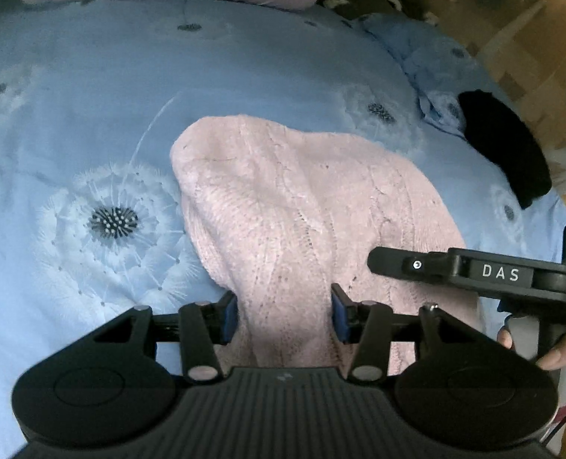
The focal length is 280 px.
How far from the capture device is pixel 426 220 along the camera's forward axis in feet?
0.582

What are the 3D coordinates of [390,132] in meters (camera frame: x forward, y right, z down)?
(0.375, 0.159, -0.144)

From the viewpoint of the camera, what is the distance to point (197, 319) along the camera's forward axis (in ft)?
0.289

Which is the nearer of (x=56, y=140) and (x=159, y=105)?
(x=56, y=140)

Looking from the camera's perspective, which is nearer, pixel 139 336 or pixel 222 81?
pixel 139 336

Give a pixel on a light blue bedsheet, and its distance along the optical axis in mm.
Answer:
(100,85), 250 mm

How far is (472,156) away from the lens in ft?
1.460

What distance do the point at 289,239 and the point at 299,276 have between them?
1.9cm

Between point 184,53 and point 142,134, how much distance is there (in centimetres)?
20.5

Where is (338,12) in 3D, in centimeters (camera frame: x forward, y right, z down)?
(76.3, 19.8, -77.7)

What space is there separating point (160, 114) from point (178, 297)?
0.190m

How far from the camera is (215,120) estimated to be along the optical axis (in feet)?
0.586

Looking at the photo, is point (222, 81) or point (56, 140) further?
point (222, 81)

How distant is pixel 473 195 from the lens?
37.2cm

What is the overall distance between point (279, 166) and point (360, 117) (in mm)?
255

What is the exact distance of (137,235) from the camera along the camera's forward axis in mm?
180

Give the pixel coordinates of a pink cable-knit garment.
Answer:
(294, 201)

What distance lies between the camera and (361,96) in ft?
1.349

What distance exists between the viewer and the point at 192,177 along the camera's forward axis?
0.155 meters
